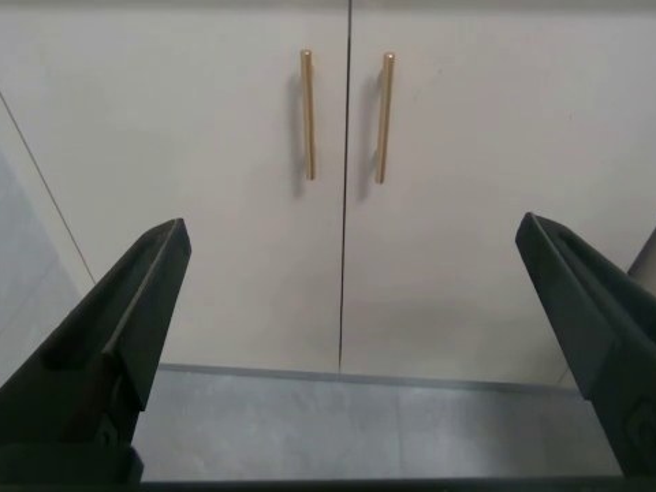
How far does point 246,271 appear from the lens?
64.2cm

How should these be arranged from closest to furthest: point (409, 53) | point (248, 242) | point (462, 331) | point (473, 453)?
point (409, 53) → point (248, 242) → point (462, 331) → point (473, 453)

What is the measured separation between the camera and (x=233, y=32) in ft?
1.39

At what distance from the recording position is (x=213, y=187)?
0.55 m

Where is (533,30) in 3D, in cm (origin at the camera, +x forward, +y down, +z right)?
(40.7, -19.9, 19.0)

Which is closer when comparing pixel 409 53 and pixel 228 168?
pixel 409 53

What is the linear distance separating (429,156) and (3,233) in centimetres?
53.7

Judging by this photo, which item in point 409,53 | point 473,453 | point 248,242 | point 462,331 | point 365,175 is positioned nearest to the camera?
point 409,53

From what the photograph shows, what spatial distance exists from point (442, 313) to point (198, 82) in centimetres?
47.0

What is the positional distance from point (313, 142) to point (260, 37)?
114 mm

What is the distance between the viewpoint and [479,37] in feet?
1.36

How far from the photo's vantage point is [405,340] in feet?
2.39

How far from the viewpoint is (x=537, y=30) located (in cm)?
40.7

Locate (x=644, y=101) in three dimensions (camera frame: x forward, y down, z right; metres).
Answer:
(0.443, -0.146, 0.319)

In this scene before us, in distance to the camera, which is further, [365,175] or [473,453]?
[473,453]

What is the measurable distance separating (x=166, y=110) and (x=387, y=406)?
683 millimetres

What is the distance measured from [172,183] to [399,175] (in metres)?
0.28

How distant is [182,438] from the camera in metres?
0.82

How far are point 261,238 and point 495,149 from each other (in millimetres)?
313

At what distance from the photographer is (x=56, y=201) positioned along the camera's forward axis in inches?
22.72

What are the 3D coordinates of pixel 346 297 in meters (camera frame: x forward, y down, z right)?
(0.665, 0.080, 0.025)

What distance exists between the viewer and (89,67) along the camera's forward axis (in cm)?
45.6

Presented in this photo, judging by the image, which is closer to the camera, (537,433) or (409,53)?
(409,53)
